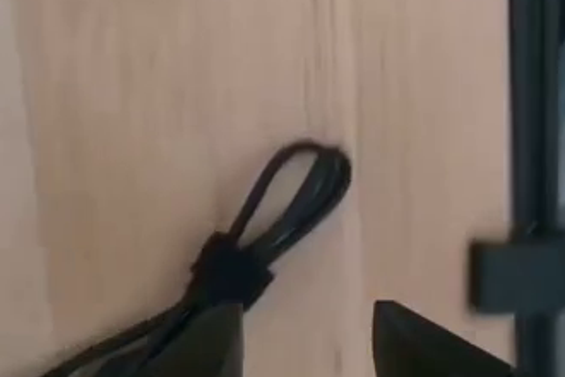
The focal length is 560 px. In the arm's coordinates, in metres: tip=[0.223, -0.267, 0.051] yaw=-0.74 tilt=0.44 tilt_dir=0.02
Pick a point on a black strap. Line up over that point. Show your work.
Black strap: at (231, 273)
Where the gripper would land: (239, 291)
Offset right in the picture ≈ -0.002 m
Offset up in the picture ≈ 0.005 m
Picture right, in the arm's axes = (cos(yaw), sin(yaw)) = (cos(-0.74), sin(-0.74)) = (0.738, -0.674)
Picture up, in the arm's axes = (-sin(yaw), cos(yaw)) = (0.674, 0.738)
Move = offset right × picture right + offset up × picture up = -0.002 × (0.738, -0.674) + 0.005 × (0.674, 0.738) = (0.002, 0.005) m
Goal = tip + move = (0.223, -0.267) + (0.002, 0.005) = (0.225, -0.262) m
Distance to move = √(0.002² + 0.005²) = 0.005 m
Lined up before moving (within 0.02 m)? 0.005 < 0.02, so yes
